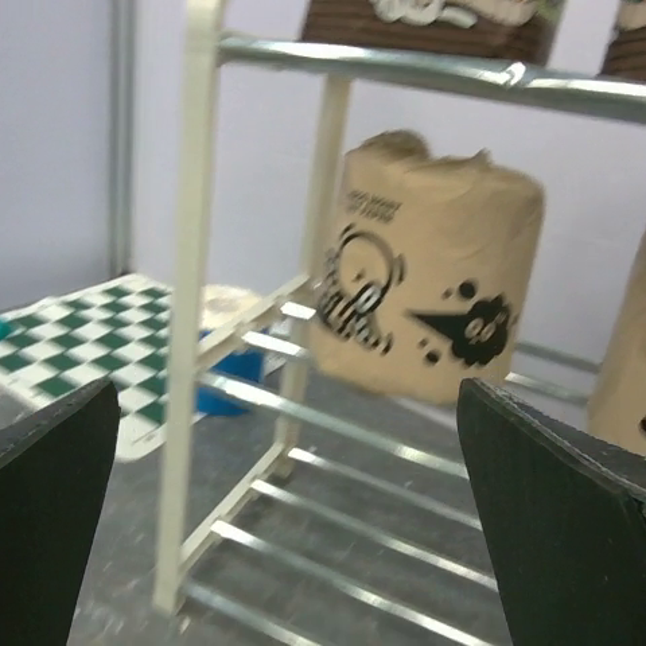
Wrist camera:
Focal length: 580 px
### Suppose the image is mirrored across its horizontal midline. Is the tan rolls then left or right of centre? Return JSON.
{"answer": "right"}

### After flipping this image so left swaps with right, is the tan rolls on the left or right? Return JSON.
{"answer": "left"}

